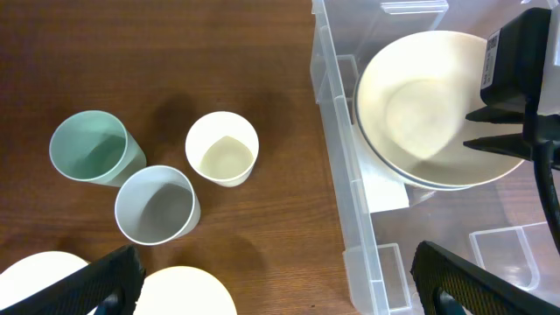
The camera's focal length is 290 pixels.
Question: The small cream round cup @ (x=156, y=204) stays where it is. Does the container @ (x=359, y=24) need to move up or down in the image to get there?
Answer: down

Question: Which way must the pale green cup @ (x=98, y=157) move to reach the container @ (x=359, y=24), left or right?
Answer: right

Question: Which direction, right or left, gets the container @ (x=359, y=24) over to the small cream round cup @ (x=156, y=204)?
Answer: left

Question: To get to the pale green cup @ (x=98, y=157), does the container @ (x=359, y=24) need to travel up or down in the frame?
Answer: down

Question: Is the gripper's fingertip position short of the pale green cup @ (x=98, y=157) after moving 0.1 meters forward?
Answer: yes

